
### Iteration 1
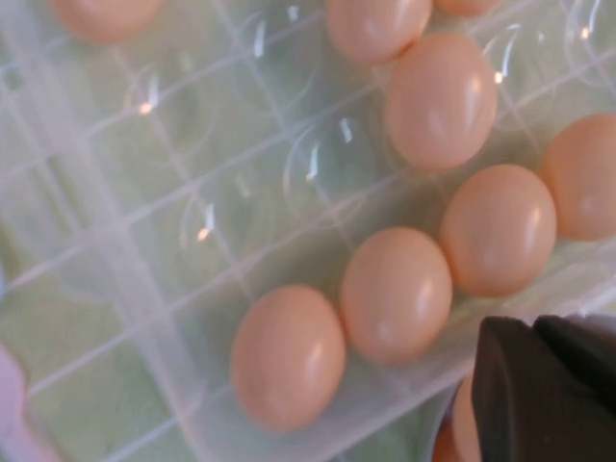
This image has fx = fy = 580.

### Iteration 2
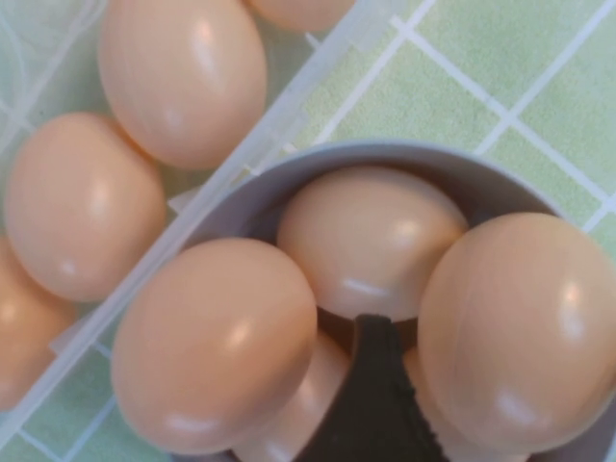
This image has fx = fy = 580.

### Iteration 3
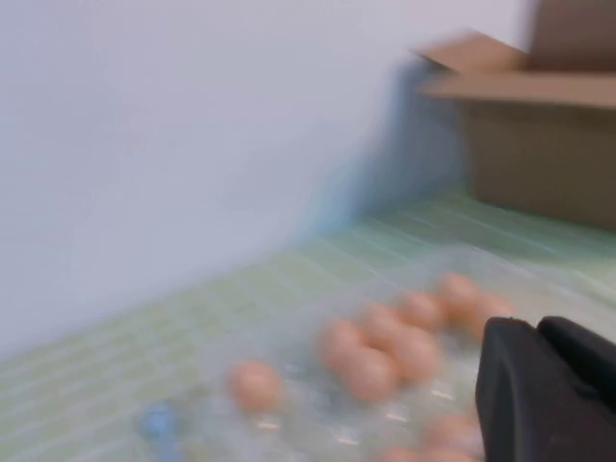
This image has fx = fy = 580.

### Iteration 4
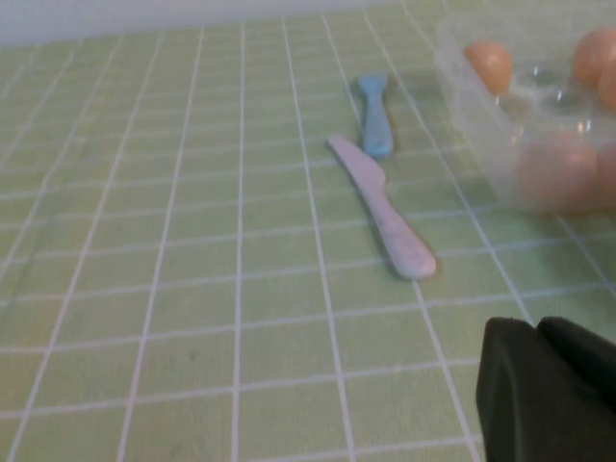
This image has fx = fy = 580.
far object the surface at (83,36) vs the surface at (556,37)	The surface at (83,36).
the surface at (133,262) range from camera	33.1 centimetres.
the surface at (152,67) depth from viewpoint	58.4 centimetres.
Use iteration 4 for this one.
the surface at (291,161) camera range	40.6 centimetres.
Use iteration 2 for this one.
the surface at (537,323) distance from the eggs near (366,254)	4.5 centimetres.
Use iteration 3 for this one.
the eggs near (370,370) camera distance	49.2 centimetres.
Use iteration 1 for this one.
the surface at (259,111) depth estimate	25.2 centimetres.
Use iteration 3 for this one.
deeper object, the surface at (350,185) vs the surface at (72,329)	The surface at (350,185).
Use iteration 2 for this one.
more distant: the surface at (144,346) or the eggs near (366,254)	The eggs near (366,254).
